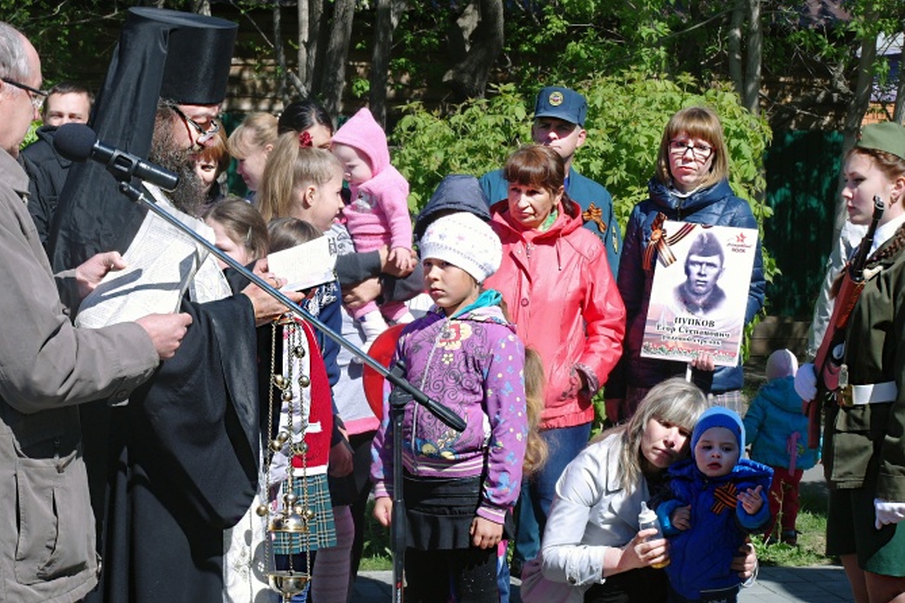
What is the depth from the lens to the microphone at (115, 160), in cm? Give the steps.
Edges: (58, 128), (173, 190)
Physical span parallel to the image plane ~ 30.6 cm
Span in the image = sqrt((173 - 58)**2 + (190 - 128)**2) = 131 px
Focal length ~ 1330 px
Depth = focal length * physical span / span in the image = 1330 * 30.6 / 131 = 310.7 cm
